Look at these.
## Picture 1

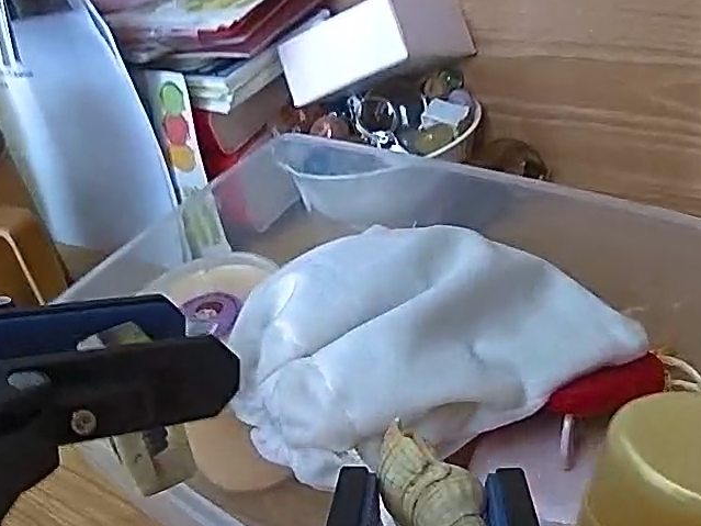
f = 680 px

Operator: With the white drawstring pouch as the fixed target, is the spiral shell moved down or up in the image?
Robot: up
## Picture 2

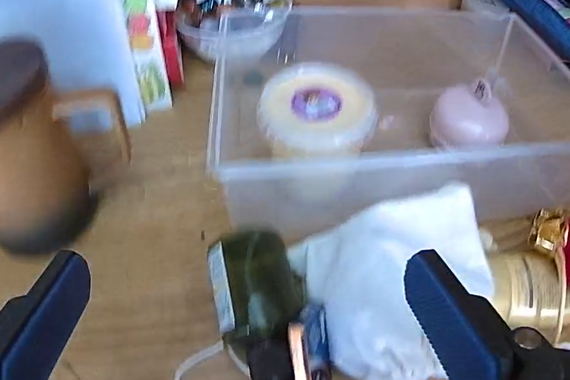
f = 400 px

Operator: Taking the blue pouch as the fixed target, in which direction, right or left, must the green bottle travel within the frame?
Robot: right
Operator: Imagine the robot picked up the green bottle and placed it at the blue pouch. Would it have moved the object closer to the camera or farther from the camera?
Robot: farther
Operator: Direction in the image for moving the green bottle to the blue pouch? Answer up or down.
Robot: up
